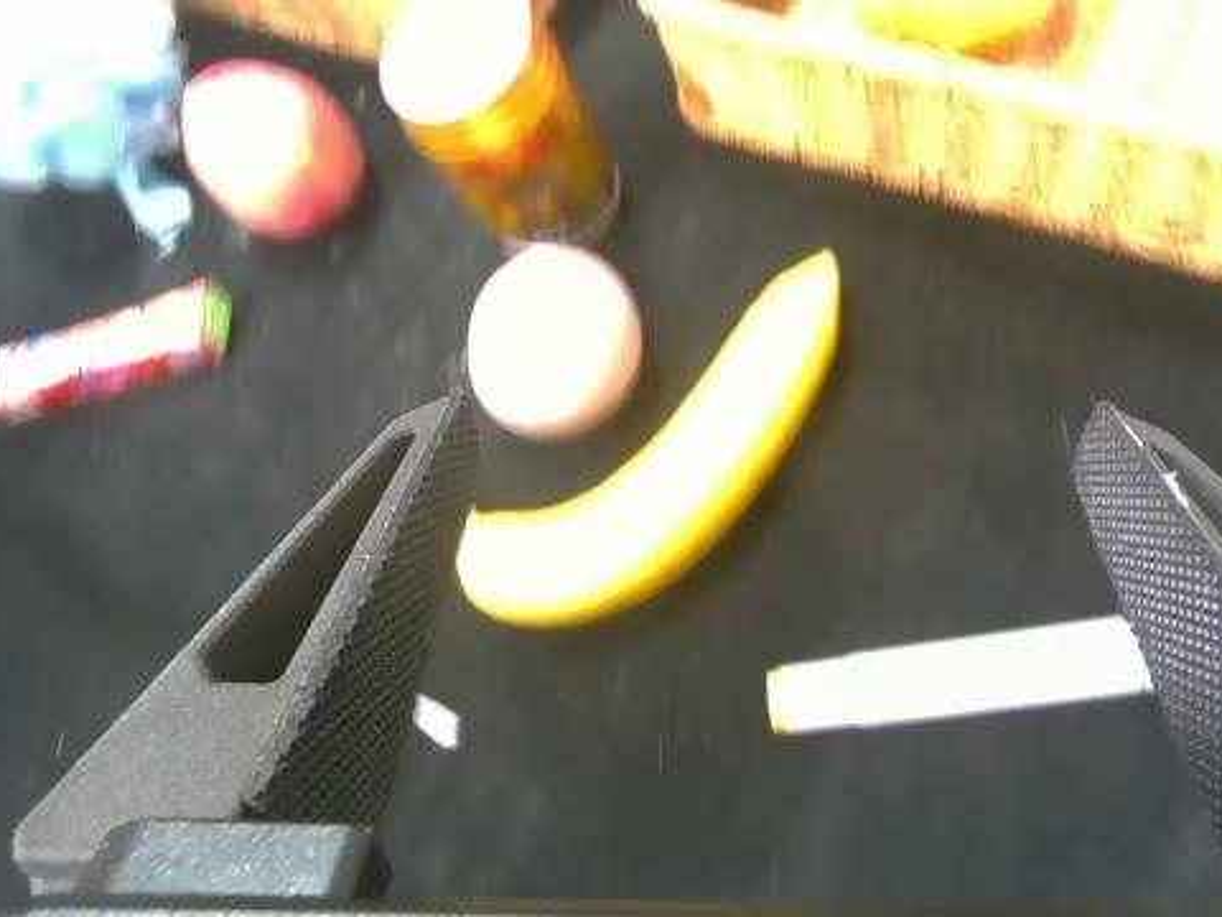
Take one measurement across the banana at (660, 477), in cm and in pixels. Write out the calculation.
True size ≈ 16.1 cm
Edge pixels: (484, 613), (833, 345)
Apparent size = √((833 - 484)² + (613 - 345)²) = 440 px
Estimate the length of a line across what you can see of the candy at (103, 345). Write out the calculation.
True size ≈ 3.6 cm
Edge pixels: (95, 320), (119, 392)
Apparent size = √((119 - 95)² + (392 - 320)²) = 76 px
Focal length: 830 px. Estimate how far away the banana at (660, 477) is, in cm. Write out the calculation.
Distance from the camera = focal length · true size / apparent size = 830 · 16.1 / 440 = 30.4 cm
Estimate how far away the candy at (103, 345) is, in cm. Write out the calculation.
Distance from the camera = focal length · true size / apparent size = 830 · 3.6 / 76 = 39.3 cm
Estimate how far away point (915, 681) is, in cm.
27.0
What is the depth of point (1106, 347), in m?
0.299
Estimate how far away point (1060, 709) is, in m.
0.265
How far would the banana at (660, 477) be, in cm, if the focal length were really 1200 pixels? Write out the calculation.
Distance from the camera = focal length · true size / apparent size = 1200 · 16.1 / 440 = 43.9 cm
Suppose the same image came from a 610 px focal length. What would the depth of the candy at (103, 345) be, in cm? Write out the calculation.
Distance from the camera = focal length · true size / apparent size = 610 · 3.6 / 76 = 28.9 cm
